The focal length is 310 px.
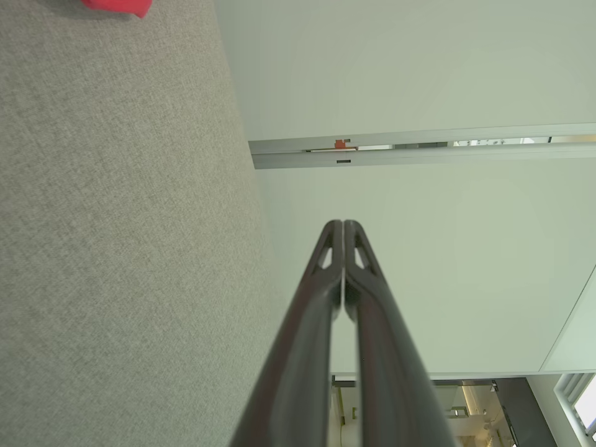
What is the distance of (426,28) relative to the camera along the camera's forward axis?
550 millimetres

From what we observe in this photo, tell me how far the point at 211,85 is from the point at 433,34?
48.9cm

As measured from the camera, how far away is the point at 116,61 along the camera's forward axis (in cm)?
18.8

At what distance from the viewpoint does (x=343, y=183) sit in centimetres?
76.4

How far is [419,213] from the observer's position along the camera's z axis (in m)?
0.774

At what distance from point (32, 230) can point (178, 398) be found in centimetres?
17.2

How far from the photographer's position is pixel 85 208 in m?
0.171

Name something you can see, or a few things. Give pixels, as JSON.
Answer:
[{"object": "garment", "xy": [117, 5]}]

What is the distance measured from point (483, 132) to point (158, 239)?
0.697 m

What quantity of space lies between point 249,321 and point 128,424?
194 mm

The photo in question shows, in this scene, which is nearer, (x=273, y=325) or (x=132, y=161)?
(x=132, y=161)

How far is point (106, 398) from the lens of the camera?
0.610 ft

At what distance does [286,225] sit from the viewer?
865 millimetres

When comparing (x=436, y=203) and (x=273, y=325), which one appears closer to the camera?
(x=273, y=325)

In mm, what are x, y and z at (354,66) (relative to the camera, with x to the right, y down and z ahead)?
(118, -330, 611)

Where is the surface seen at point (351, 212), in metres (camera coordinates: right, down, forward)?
(0.145, -0.030, 0.805)

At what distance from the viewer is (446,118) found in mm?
636
